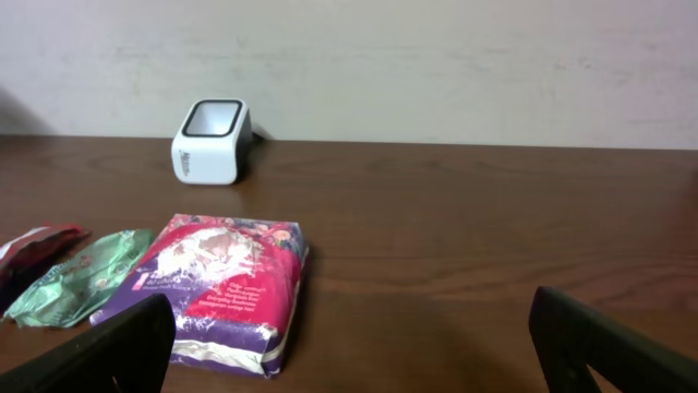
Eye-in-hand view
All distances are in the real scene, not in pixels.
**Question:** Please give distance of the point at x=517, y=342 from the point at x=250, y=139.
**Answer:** Around 0.437 meters.

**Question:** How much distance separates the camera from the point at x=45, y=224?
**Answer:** Around 0.415 meters.

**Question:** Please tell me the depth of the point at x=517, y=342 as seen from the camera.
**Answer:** Around 0.273 meters.

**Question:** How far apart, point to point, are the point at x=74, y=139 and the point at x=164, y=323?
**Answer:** Around 0.718 meters.

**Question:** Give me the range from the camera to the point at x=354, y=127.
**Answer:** Around 0.597 meters.

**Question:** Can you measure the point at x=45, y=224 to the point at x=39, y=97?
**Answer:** Around 0.342 meters.

